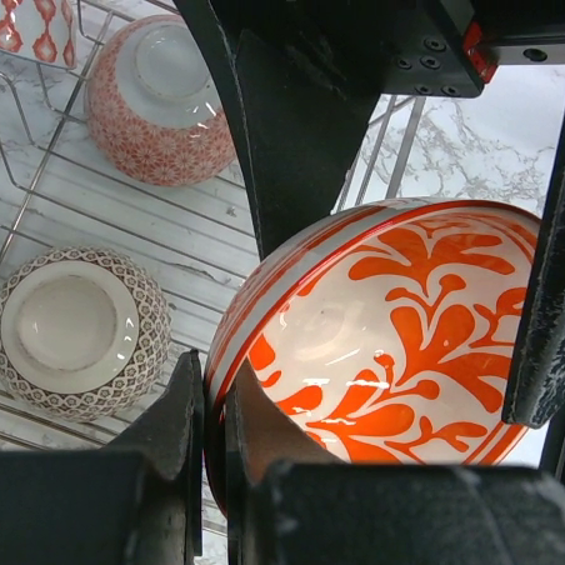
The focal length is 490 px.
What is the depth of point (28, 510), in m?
0.03
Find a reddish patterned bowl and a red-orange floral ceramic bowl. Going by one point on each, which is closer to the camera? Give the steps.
Reddish patterned bowl: at (156, 115), depth ≈ 29.7 cm
Red-orange floral ceramic bowl: at (373, 328), depth ≈ 17.2 cm
Depths: 17.2 < 29.7
Closer to the camera: red-orange floral ceramic bowl
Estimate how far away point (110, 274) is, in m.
0.28
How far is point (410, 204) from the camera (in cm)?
11.2
